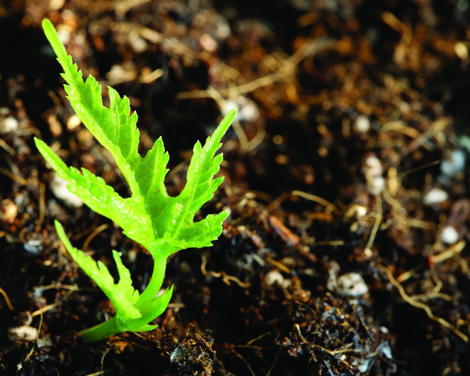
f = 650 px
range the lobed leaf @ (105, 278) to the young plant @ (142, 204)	1.0 centimetres
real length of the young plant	4.0 centimetres
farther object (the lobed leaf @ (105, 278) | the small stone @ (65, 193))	the small stone
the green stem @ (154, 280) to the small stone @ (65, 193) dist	2.7 centimetres
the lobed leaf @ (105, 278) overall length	1.5 centimetres
